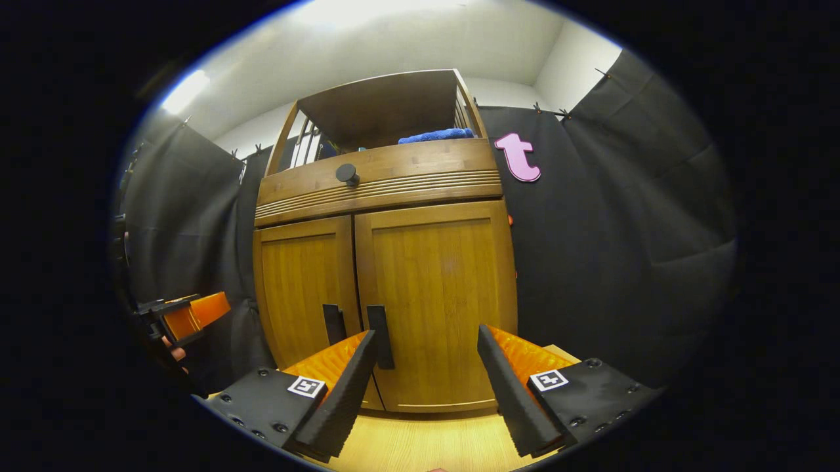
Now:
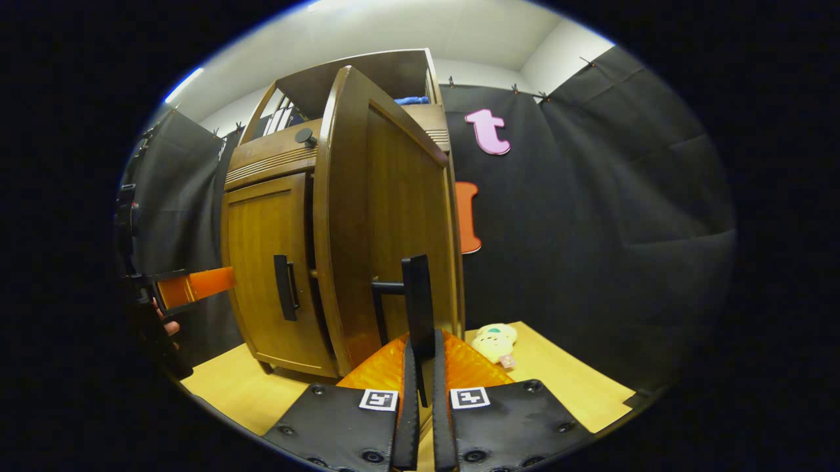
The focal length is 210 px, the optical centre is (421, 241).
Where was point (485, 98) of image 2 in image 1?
[509, 119]
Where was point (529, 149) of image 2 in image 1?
[558, 173]
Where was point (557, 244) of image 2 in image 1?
[590, 268]
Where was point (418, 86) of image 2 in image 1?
[447, 108]
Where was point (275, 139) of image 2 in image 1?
[309, 172]
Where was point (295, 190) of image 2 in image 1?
[340, 234]
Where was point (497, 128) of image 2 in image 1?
[527, 153]
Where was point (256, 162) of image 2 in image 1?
[290, 198]
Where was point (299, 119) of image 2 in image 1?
[330, 148]
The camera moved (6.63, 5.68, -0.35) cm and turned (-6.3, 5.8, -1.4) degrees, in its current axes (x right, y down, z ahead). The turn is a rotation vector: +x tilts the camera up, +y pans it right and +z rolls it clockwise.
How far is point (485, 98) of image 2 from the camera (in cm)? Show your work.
Same point in image 1: (509, 119)
Lens distortion: too large to triangulate
Estimated depth ≈ 84.9 cm
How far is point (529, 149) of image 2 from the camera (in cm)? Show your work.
Same point in image 1: (558, 173)
Lens distortion: too large to triangulate
Estimated depth ≈ 81.3 cm
